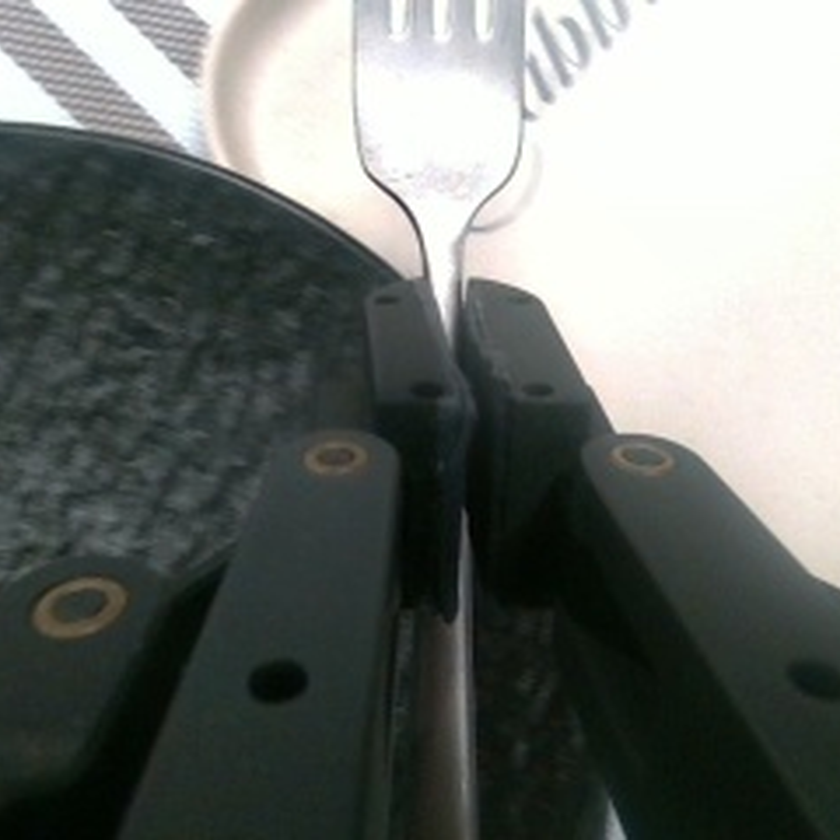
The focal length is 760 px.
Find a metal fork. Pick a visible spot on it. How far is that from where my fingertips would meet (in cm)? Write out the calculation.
Where the fingertips would meet: pixel (429, 387), depth ≈ 10.8 cm
Metal fork: pixel (439, 68), depth ≈ 12.1 cm
Forward = object depth − fingertip depth = 12.1 − 10.8 = 1.3 cm
Right of the fingertips ≈ 0.2 cm
Down from the fingertips ≈ -5.2 cm
Straight-line distance = √(forward² + right² + down²) = √(1.3² + 0.2² + (-5.2)²) = 5.4 cm
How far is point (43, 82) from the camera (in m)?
0.15
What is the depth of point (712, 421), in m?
0.16
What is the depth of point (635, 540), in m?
0.07
